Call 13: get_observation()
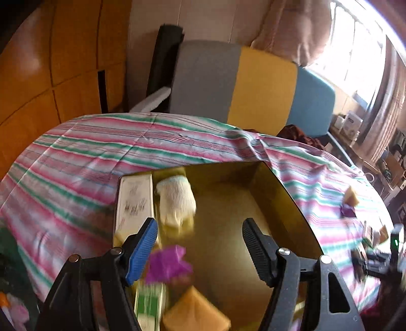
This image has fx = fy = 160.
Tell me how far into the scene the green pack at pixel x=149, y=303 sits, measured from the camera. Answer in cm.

~12.7 cm.

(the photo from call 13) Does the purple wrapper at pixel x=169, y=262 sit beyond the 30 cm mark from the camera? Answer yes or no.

No.

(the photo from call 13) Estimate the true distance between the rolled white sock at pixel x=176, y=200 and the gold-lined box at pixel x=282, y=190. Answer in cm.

~18.7 cm.

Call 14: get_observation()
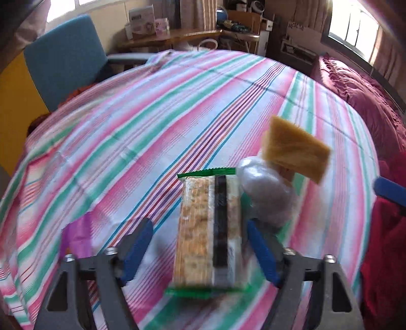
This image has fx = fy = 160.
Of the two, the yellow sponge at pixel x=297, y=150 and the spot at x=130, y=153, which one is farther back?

The spot at x=130, y=153.

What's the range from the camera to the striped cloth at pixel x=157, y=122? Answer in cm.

~20.0 cm.

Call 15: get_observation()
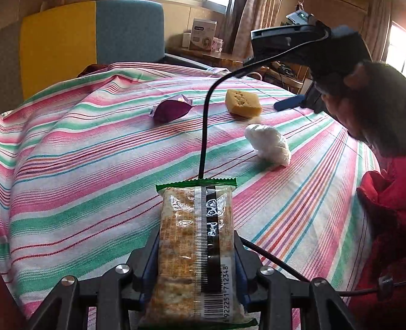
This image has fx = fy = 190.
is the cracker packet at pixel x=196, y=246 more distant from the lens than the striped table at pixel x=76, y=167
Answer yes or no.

No.

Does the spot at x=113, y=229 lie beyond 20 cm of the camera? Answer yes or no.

No.

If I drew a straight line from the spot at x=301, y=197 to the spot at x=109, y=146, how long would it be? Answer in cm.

~22.0 cm.

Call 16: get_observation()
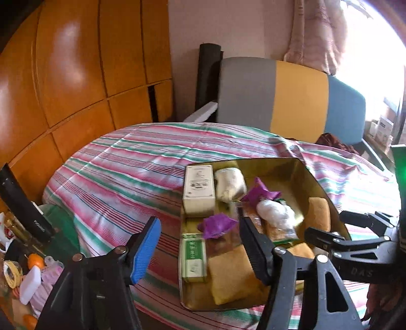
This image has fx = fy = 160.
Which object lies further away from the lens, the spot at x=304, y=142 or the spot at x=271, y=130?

The spot at x=271, y=130.

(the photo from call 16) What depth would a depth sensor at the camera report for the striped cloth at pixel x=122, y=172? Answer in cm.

~40.4 cm.

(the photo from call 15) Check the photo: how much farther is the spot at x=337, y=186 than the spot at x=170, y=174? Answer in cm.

~4.4 cm.

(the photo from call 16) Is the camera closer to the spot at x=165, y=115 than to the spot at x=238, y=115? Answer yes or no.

No.

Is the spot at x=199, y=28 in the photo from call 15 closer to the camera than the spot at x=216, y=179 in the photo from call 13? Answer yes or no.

No.

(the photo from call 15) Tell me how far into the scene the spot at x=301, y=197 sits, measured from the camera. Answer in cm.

~18.3 cm.

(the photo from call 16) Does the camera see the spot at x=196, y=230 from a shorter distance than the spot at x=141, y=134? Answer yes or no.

Yes.

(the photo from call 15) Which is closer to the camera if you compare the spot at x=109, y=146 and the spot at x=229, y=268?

The spot at x=229, y=268.

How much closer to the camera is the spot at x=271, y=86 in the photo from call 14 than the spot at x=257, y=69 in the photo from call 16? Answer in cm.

51.1 cm.

